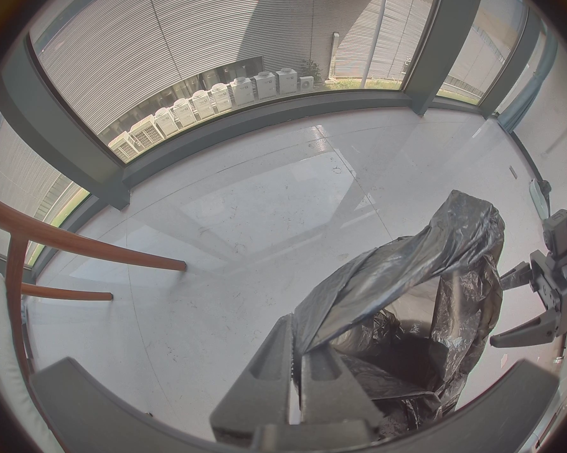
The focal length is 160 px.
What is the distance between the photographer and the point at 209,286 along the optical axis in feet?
1.324

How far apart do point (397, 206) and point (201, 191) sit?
657 millimetres

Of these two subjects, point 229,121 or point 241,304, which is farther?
point 229,121

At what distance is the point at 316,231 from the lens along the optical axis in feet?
1.501

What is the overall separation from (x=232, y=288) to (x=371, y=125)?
2.808 ft

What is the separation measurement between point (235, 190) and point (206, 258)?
223 mm

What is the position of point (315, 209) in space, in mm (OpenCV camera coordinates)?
(95, -51, 482)

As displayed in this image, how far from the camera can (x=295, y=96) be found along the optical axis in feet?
1.990

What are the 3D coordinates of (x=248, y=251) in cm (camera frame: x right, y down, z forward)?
(-9.4, 6.7, 43.9)

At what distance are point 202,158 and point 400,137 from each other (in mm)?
864

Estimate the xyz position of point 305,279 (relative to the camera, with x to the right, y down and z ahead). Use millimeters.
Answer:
(57, 137, 410)

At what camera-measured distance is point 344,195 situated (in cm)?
49.9

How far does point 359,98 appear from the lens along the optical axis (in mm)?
635

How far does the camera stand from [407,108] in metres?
0.701

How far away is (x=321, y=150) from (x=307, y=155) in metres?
0.059

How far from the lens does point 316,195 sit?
1.637 ft

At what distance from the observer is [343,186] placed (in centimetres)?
51.2

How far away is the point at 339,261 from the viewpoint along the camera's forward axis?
0.425m

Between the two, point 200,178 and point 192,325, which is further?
point 200,178

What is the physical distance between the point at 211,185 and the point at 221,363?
20.65 inches

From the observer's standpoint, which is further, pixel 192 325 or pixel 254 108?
pixel 254 108
